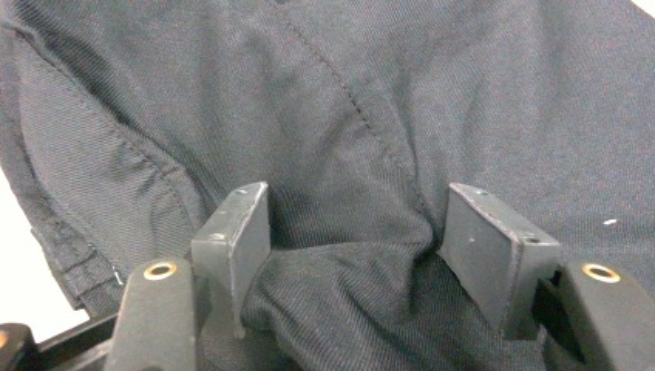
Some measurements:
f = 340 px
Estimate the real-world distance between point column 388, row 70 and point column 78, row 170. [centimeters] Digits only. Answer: 10.7
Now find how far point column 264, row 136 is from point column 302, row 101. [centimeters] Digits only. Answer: 1.7
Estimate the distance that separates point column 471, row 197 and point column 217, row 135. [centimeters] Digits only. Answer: 7.9
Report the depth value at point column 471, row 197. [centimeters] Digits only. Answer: 8.5
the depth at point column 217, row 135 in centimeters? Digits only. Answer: 10.9
